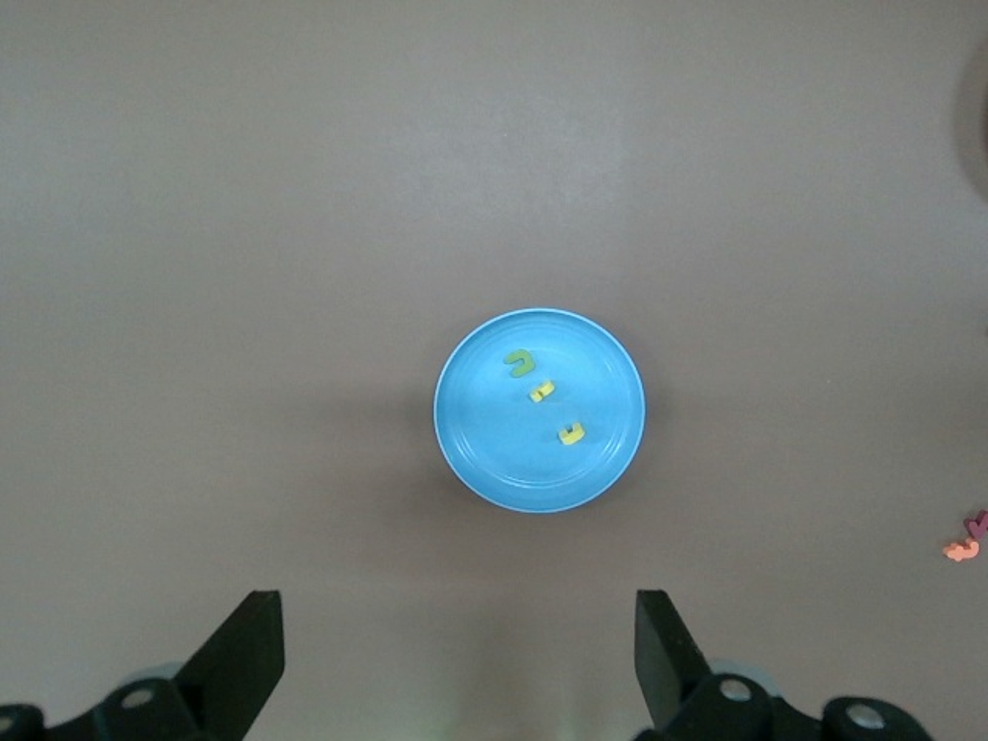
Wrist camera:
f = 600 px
Operator: What is the fingertip distance to the blue plate near column 496, row 439? Use inches. No need to be exact. Just the number.
Robot: 16
